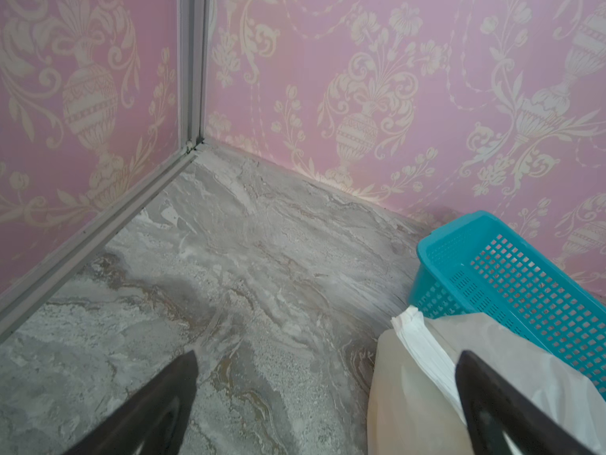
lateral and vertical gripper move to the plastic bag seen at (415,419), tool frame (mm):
79 to the right, 166 down
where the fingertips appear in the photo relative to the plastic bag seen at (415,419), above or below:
above
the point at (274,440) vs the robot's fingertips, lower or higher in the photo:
lower
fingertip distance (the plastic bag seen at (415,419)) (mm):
197
